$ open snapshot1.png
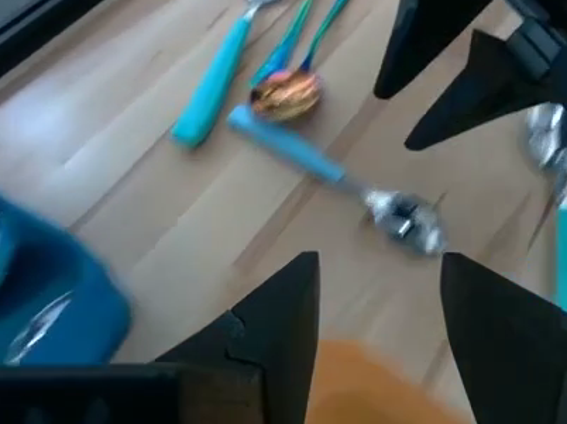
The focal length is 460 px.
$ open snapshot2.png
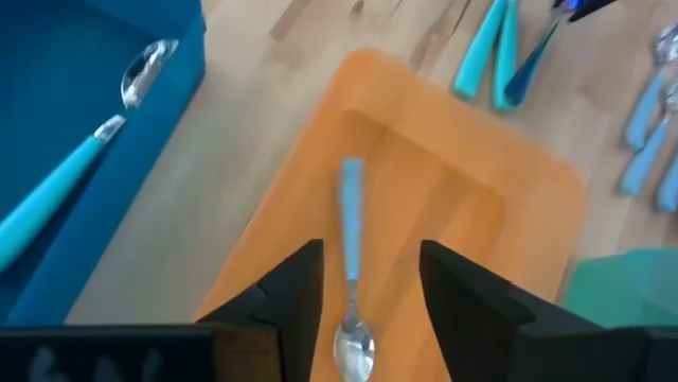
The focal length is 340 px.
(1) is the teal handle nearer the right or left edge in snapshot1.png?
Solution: Left
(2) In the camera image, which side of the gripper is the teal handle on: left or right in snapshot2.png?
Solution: Left
